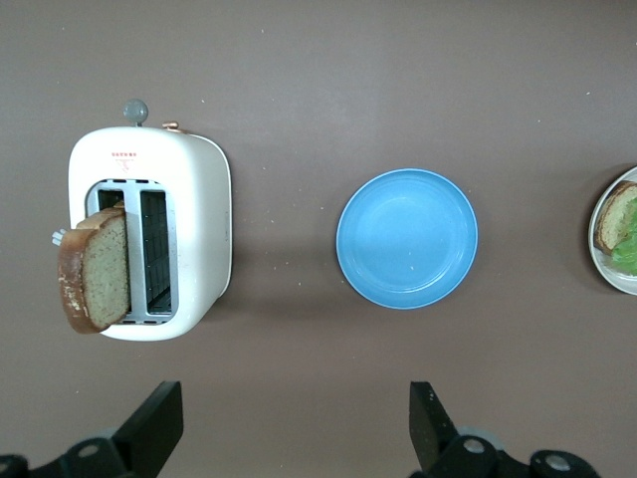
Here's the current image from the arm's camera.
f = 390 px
does the camera sit more than 30 centimeters from point column 18, row 37
A: No
B: Yes
Answer: B
What is the distance between the camera and point column 70, row 445?
A: 108.1 centimeters
B: 60.8 centimeters
C: 34.3 centimeters
D: 19.3 centimeters
Answer: B
Am I right that point column 178, row 29 is closer to the camera than point column 539, row 328, or not?
A: No
B: Yes
Answer: B
Is the separation between point column 18, row 376 and the camera under 30 centimeters?
A: Yes
B: No
Answer: B
Depth to point column 253, row 134, please.
A: 28.4 centimeters
B: 52.9 centimeters
C: 98.5 centimeters
Answer: B
Would you say point column 83, row 55 lies more than 20 centimeters from where the camera is?
A: Yes
B: No
Answer: A
